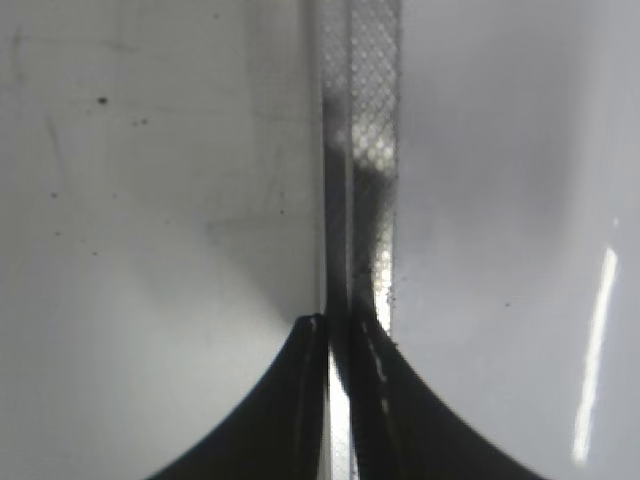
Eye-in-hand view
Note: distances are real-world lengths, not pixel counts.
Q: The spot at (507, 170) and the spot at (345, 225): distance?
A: 1.7 inches.
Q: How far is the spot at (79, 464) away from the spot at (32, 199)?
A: 3.2 inches.
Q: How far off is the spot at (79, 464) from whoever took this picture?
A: 5.7 inches.
